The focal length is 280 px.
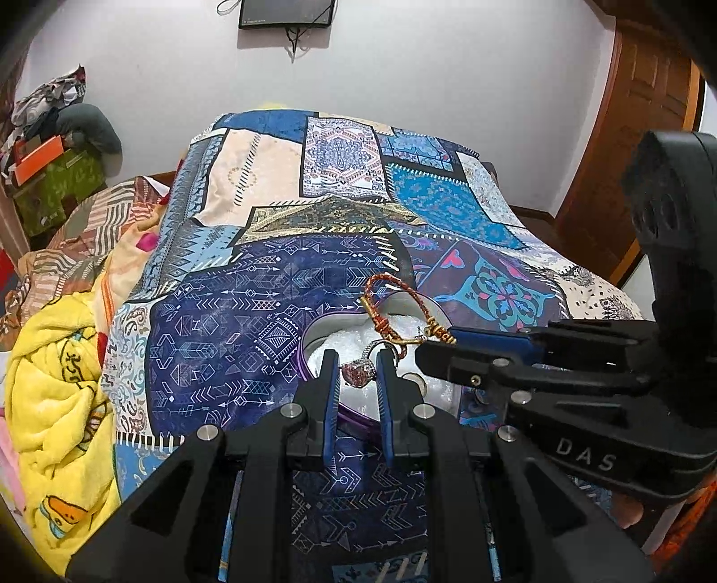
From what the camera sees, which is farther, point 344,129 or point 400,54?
point 400,54

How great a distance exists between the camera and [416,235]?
273mm

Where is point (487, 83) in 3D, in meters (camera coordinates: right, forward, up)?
(0.696, 1.070, 1.122)

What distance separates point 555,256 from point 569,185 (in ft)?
6.148

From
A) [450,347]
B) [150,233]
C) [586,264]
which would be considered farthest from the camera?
[586,264]

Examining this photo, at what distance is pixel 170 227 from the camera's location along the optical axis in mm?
334

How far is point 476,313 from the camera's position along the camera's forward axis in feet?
0.704

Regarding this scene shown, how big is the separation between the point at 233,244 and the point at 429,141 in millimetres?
616

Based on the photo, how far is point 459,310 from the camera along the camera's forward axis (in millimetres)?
215

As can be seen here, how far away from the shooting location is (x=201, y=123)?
98.7 cm

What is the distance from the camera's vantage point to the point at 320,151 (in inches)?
20.92

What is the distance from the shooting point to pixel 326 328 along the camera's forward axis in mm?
160

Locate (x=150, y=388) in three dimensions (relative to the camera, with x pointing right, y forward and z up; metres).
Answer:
(-0.149, 0.145, -0.070)

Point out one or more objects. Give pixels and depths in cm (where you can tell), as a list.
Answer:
- wooden door (628,126)
- patchwork bedspread (278,287): 20.1 cm
- yellow blanket (58,404)
- heart-shaped tin (314,339): 15.4 cm
- bracelet (390,310)
- pink stone (359,372): 13.4 cm

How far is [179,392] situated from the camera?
14.3 centimetres

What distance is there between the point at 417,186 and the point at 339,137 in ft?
0.713

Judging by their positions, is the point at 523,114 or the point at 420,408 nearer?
the point at 420,408

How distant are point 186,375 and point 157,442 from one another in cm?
6.1
